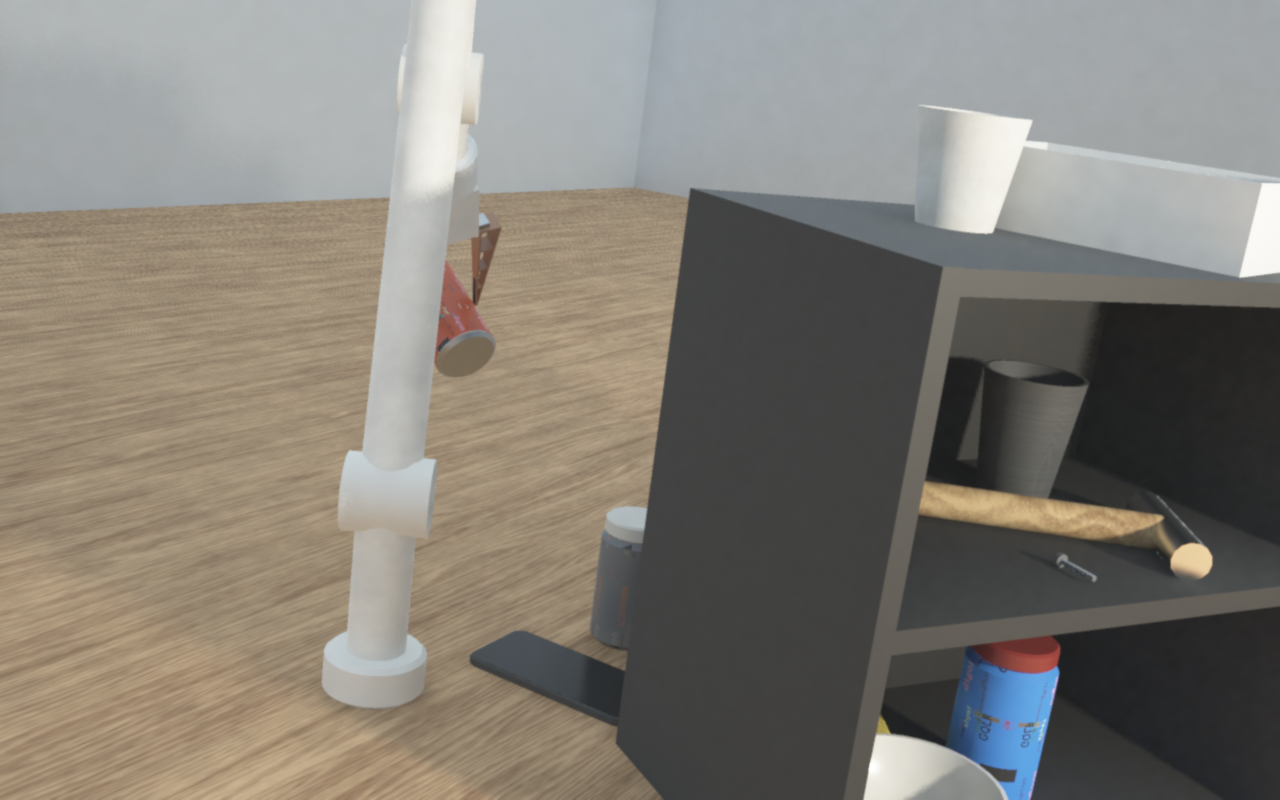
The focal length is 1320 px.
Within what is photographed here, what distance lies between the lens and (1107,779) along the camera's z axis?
103.3cm

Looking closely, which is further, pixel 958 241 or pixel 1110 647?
pixel 1110 647

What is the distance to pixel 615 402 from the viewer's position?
198.5 cm

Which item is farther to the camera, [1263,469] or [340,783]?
[1263,469]

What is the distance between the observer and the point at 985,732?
0.950m

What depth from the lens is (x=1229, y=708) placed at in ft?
3.356

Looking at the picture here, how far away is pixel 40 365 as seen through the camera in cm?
179.7

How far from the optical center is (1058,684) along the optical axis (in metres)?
1.180

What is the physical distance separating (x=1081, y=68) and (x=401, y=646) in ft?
11.905

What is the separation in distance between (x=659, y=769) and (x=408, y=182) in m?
0.473

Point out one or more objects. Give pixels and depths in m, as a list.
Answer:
- cup (965, 166): 0.848 m
- phone (555, 673): 1.102 m

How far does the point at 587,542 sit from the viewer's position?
142.0 centimetres

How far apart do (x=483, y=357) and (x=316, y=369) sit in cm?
67.7

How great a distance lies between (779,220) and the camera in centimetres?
81.3

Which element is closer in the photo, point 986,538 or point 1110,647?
point 986,538

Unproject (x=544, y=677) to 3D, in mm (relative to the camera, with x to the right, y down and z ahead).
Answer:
(-79, 230, 1093)

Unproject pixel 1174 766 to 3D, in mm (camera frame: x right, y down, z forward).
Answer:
(433, 297, 1067)

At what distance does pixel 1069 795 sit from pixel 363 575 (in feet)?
1.848
